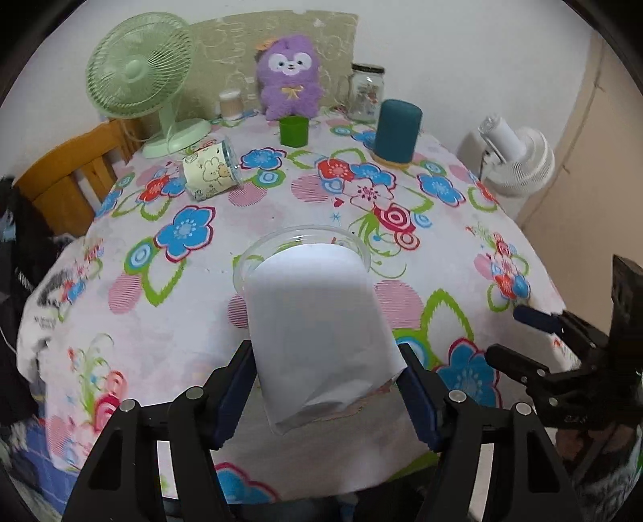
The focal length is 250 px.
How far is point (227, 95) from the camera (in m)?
0.42
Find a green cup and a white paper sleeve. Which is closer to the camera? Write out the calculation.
Green cup: pixel (294, 131), depth: about 35.2 cm
White paper sleeve: pixel (317, 321), depth: about 9.8 cm
Comparison: 9.8 < 35.2
Closer: white paper sleeve
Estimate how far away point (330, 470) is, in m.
0.14
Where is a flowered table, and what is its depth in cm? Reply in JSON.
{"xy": [200, 281], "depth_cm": 22.6}
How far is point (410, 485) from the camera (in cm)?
13.6
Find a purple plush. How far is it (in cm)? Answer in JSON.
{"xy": [289, 76], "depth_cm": 38.0}
